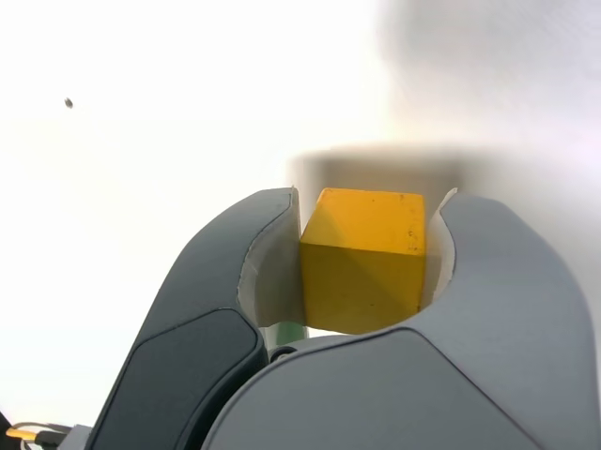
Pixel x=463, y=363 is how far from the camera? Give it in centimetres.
Pixel x=463, y=363 has a depth from the camera of 5.6 cm.
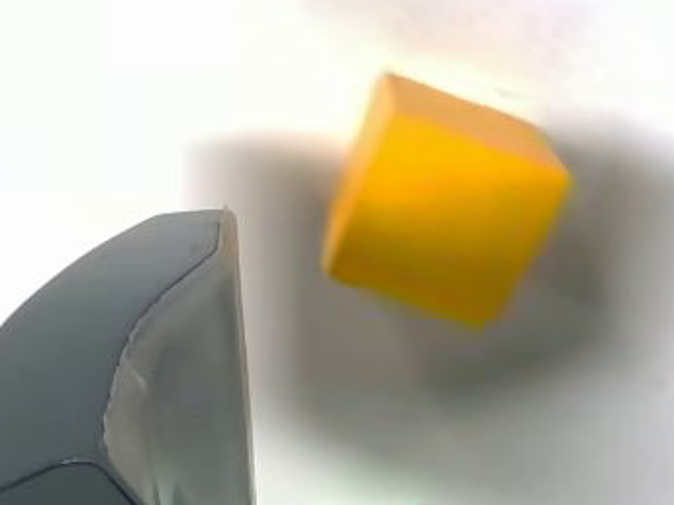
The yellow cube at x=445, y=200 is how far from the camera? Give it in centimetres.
The yellow cube at x=445, y=200 has a depth from the camera of 16.5 cm.
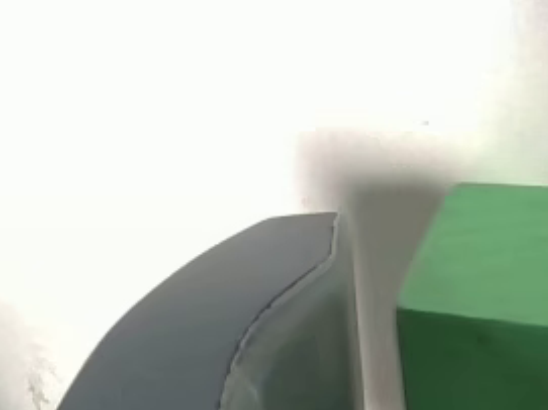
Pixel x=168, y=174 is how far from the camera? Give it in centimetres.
Pixel x=168, y=174 has a depth from the camera of 17.9 cm.
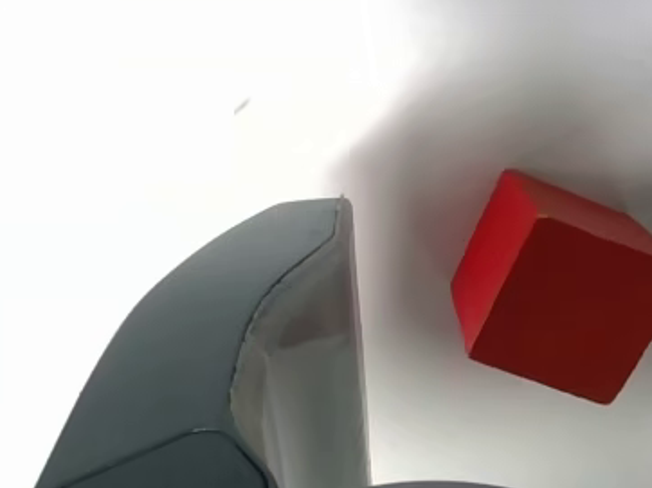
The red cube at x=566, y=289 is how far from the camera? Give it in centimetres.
The red cube at x=566, y=289 has a depth from the camera of 16.0 cm.
